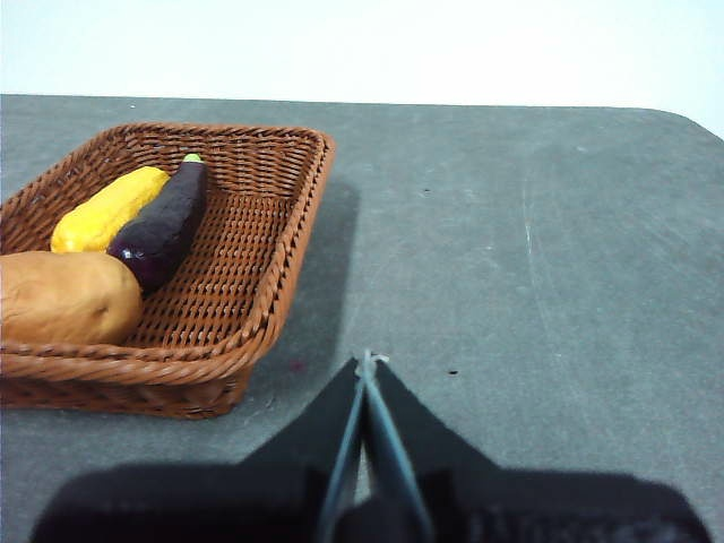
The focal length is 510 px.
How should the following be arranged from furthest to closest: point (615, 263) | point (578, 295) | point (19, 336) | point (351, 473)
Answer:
point (615, 263)
point (578, 295)
point (19, 336)
point (351, 473)

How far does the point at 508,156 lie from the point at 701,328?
0.295 meters

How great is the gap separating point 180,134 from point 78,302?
230 millimetres

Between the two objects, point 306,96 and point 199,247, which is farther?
point 306,96

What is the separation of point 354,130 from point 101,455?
1.574ft

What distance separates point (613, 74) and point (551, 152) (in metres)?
0.211

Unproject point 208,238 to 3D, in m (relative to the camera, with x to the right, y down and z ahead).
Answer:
(-0.123, -0.024, 0.385)

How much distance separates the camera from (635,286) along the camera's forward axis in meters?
0.369

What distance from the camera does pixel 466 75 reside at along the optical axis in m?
0.697

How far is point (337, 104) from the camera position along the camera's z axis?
2.367ft

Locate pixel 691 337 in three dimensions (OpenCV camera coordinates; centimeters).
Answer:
(20.3, 4.3, 32.4)

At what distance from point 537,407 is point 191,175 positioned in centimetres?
29.7

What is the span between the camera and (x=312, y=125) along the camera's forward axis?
0.645 metres

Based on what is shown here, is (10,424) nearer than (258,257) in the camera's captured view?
Yes

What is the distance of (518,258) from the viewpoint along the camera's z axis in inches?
15.63

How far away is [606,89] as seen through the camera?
0.704 metres

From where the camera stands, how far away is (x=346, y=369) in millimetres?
118

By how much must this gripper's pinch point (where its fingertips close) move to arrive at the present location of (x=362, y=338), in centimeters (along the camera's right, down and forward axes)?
(-0.5, 1.7, 18.3)

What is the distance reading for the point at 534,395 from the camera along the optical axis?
28.1 cm

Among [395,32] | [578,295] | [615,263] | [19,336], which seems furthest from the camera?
[395,32]

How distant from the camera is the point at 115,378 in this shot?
20.6 cm

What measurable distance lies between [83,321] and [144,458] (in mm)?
72

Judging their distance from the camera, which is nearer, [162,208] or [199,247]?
[162,208]

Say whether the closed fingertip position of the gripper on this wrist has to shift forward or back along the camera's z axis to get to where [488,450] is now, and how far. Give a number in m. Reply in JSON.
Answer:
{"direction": "forward", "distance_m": 0.118}

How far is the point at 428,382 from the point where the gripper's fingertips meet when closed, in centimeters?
16.2

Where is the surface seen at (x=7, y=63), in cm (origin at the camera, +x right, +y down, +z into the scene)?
(-50.2, -28.5, 70.1)

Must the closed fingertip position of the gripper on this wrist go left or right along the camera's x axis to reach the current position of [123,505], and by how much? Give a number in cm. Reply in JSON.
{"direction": "left", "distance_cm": 2.5}
